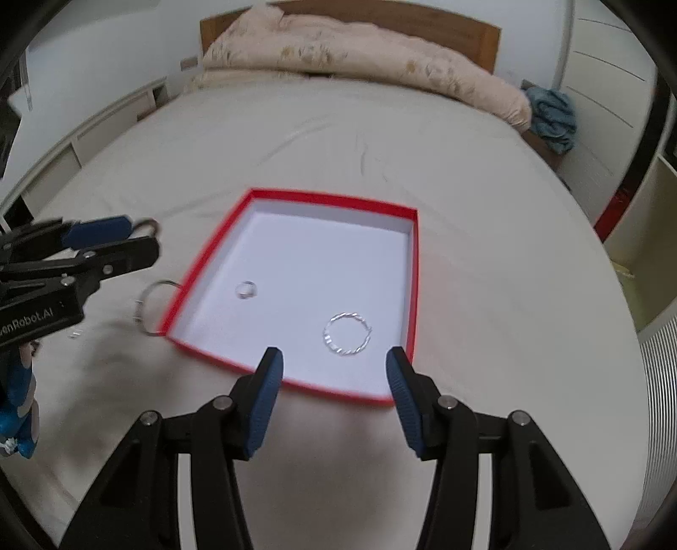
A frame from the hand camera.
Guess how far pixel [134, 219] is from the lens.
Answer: Somewhere near 310 mm.
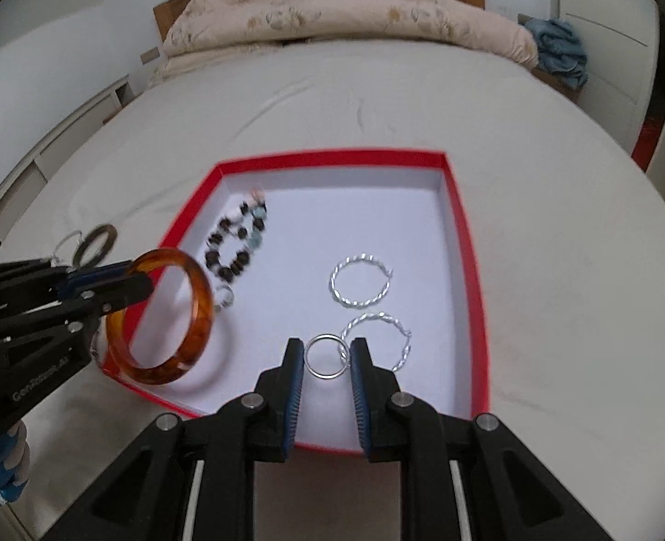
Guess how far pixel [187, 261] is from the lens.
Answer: Somewhere near 135 mm.
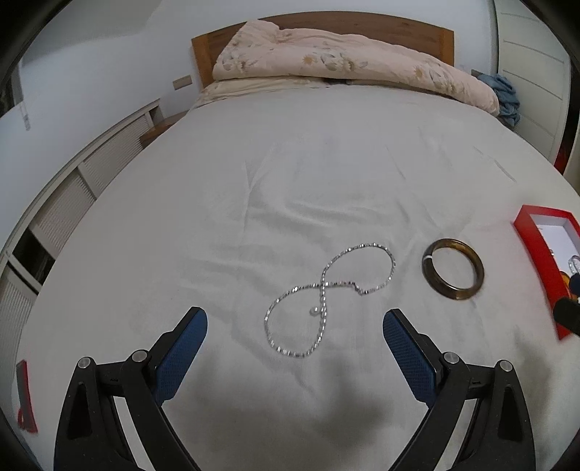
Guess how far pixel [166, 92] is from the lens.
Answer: Somewhere near 1233 mm.
